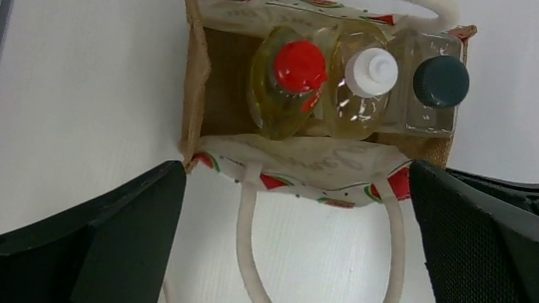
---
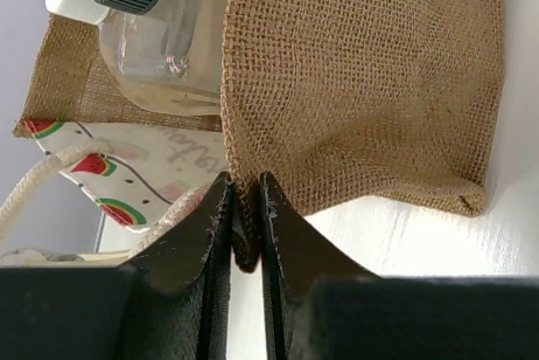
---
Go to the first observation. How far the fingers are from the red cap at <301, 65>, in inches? From the fingertips, the distance to the red cap at <301, 65> comes to 3.3in.
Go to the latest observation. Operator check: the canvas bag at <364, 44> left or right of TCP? To grasp the canvas bag at <364, 44>, the jaws have to slide right.
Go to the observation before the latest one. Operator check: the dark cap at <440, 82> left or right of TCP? To line up with the dark cap at <440, 82>, the gripper must shift right.
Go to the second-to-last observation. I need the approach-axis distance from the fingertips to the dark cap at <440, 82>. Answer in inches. The fingertips would draw even with the dark cap at <440, 82> after a forward move of 4.1in.
